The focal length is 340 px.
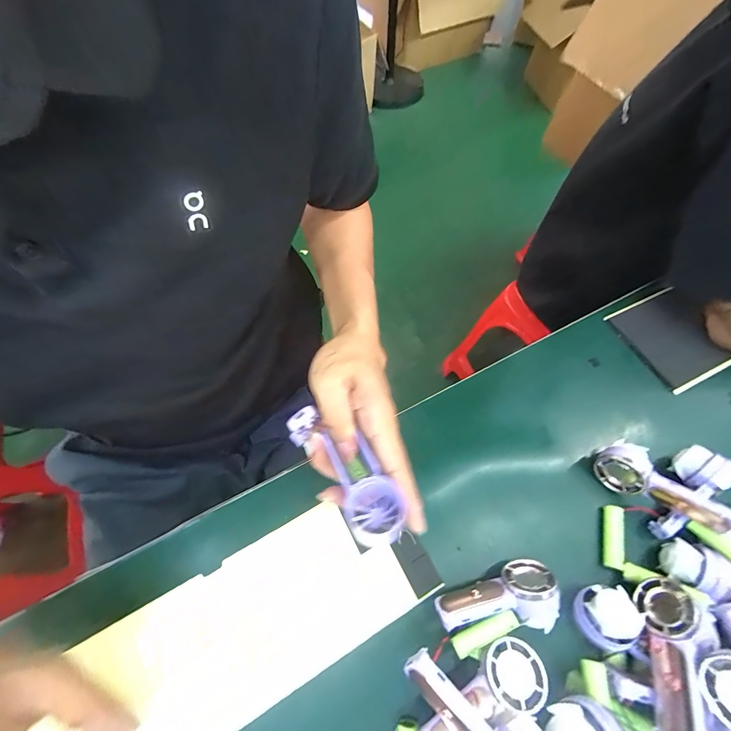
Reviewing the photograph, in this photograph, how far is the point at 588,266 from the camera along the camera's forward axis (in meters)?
0.664

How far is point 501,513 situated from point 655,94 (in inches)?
22.95

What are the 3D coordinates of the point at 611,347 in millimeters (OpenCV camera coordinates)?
(284, -20, 390)

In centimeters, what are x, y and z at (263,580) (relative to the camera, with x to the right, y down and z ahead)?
(-8.5, 18.1, 28.4)

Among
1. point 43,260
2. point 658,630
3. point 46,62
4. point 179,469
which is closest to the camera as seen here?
point 46,62

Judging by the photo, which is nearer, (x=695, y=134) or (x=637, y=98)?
(x=695, y=134)

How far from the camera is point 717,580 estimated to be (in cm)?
25.6

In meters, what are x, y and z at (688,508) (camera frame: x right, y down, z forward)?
(0.272, 0.120, 0.284)

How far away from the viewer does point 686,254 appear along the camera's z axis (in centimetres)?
43.8

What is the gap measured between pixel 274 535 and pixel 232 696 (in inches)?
4.09

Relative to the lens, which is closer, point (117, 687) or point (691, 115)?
point (117, 687)

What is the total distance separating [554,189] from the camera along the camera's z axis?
223.7 cm

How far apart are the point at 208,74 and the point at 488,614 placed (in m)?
0.381

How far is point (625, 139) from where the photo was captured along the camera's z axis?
0.521 metres

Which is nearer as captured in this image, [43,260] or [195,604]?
[43,260]

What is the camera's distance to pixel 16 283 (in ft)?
0.641

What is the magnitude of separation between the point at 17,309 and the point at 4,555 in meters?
1.148

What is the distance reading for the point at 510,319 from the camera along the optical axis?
0.860 metres

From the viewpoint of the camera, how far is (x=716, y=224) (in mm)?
376

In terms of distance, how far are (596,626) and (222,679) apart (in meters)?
0.271

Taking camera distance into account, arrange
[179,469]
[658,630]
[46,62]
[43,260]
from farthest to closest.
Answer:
[179,469] → [658,630] → [43,260] → [46,62]

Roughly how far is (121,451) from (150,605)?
10.34 inches

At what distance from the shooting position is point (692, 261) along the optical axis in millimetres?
431
